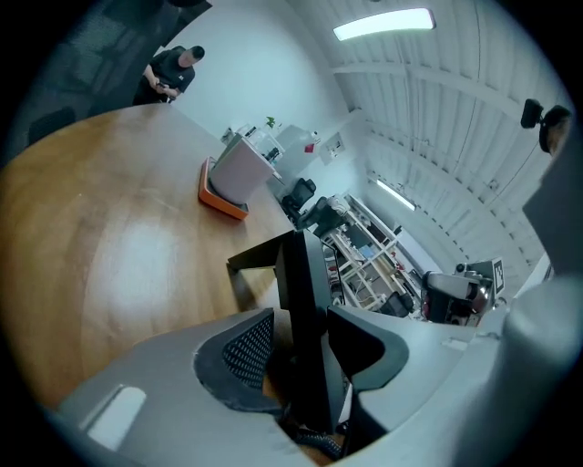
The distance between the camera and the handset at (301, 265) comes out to 0.1 m.
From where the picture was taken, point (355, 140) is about 2.4 m away.
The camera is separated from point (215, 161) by 0.3 m.
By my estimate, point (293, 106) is 1.6 m from the camera.
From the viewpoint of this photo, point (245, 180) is 0.2 m away.
